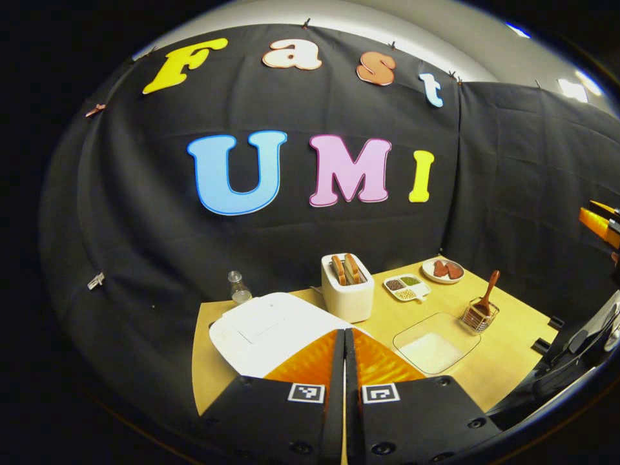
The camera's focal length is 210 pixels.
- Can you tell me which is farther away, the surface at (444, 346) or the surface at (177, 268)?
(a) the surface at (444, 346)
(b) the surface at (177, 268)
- b
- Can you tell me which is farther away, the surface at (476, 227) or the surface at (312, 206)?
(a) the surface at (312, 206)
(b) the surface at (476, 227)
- b
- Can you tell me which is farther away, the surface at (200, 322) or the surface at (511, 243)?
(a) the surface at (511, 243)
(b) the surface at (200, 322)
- a
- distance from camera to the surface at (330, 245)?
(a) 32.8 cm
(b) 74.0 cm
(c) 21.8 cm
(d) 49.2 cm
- b
